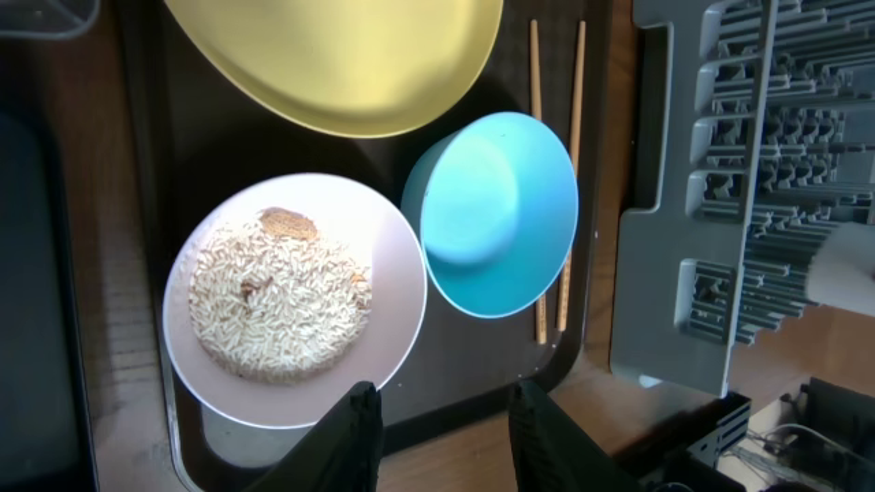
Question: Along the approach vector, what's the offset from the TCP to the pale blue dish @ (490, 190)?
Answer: ~219 mm

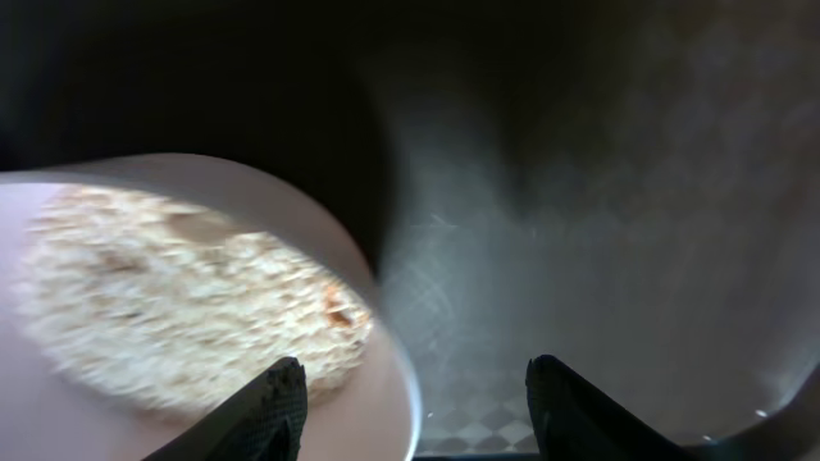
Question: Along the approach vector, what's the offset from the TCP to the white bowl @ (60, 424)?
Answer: ~14 mm

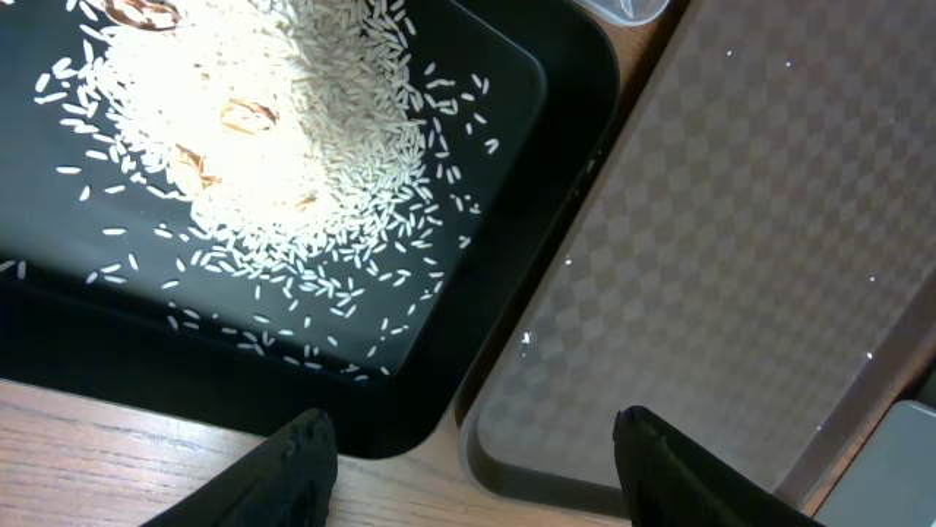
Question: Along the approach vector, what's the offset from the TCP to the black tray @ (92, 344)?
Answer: ~70 mm

